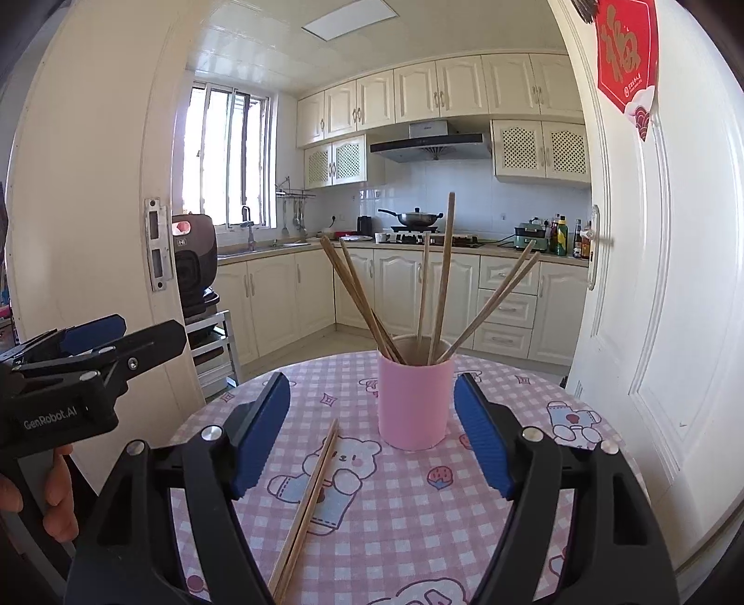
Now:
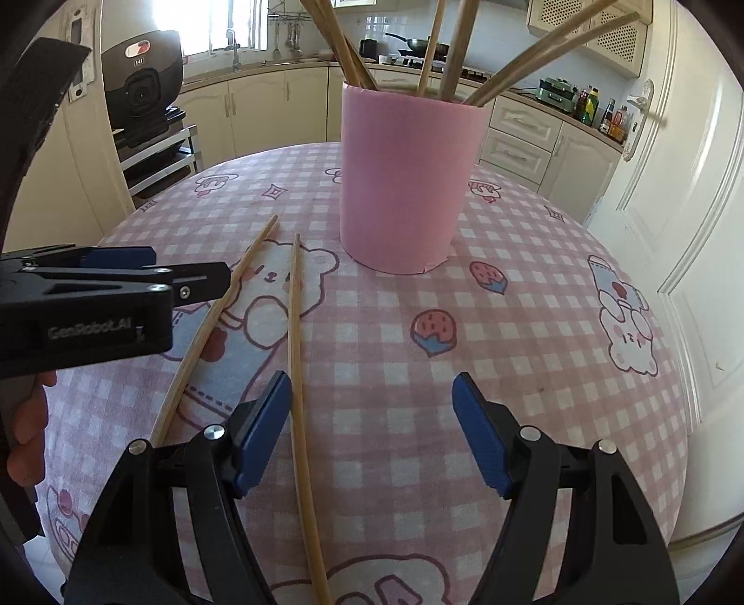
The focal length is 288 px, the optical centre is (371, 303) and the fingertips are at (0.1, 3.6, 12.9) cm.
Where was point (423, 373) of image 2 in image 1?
[436, 497]
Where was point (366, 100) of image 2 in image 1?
[392, 367]
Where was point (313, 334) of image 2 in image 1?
[374, 486]
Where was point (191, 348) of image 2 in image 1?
[304, 496]
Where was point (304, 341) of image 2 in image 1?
[370, 490]
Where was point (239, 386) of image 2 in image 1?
[337, 513]
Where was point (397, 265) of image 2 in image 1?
[415, 446]
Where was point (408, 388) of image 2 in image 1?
[428, 505]
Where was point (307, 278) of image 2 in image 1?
[364, 458]
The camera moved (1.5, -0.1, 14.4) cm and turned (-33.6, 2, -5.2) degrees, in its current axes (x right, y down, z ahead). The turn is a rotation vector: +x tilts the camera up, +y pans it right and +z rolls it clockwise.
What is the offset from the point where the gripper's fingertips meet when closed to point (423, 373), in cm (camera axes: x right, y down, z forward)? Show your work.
Match in image 1: (436, 497)
Lens distortion: too large to triangulate
Estimated depth ≈ 13.7 cm
Right of the camera ≈ 2.6 cm
Down from the camera ≈ 3.5 cm
Offset = (right, down, depth) - fingertips = (2.6, 3.5, 13.7) - (0.1, 3.6, 12.9) = (2.5, -0.1, 0.8) cm
Between the fingers? maybe
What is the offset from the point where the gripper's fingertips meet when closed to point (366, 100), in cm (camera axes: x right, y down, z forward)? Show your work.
Match in image 1: (392, 367)
Lens distortion: too large to triangulate
Estimated depth ≈ 11.0 cm
Right of the camera ≈ -0.2 cm
Down from the camera ≈ -9.4 cm
Offset = (right, down, depth) - fingertips = (-0.2, -9.4, 11.0) - (0.1, 3.6, 12.9) = (-0.3, -13.0, -1.9) cm
Between the fingers? no
